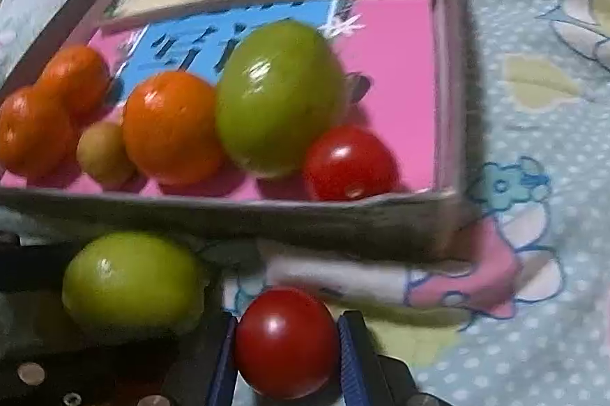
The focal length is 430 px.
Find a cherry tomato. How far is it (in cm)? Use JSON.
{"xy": [286, 342], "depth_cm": 10.5}
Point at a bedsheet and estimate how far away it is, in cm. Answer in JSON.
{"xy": [609, 212], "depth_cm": 11.1}
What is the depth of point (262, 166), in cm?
13.1
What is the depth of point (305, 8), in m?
0.20
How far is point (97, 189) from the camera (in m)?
0.17
